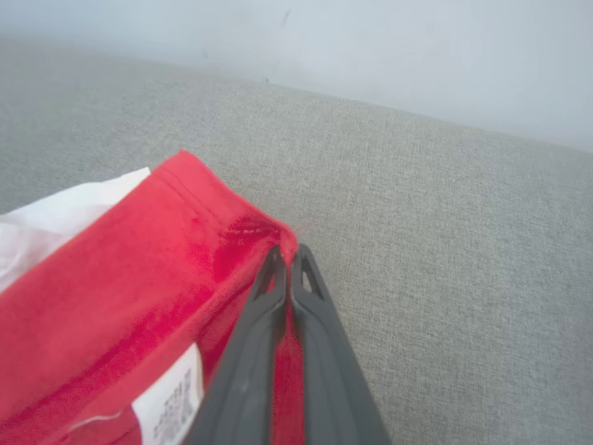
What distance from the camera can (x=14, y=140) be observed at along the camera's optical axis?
211 millimetres

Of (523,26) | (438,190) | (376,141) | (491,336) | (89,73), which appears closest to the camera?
(491,336)

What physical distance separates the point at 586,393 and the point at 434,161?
16.5 centimetres

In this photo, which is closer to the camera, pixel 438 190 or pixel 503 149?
pixel 438 190

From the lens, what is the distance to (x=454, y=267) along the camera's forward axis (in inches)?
6.81

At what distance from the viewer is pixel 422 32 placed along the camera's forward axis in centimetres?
33.4

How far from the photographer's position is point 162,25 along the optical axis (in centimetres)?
40.4

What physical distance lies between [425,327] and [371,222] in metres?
0.068

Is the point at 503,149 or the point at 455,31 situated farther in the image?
the point at 455,31

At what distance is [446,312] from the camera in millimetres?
158

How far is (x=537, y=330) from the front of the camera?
6.11 inches

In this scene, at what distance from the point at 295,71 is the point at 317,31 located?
0.182 ft

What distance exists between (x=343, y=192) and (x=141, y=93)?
187 millimetres

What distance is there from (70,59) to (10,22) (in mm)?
316

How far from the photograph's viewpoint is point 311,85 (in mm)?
415

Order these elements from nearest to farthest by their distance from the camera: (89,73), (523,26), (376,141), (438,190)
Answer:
1. (438,190)
2. (376,141)
3. (89,73)
4. (523,26)

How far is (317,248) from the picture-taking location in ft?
0.571

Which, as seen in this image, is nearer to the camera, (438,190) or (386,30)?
(438,190)

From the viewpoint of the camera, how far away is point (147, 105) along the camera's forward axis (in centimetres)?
24.4

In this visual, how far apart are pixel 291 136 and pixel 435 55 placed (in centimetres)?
23.1

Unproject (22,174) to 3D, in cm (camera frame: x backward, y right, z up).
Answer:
(-19.3, -17.6, 3.1)

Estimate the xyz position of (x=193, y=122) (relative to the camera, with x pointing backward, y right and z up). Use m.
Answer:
(-0.234, -0.078, 0.075)

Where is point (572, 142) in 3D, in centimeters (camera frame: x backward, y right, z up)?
(-37.3, 34.6, 10.1)
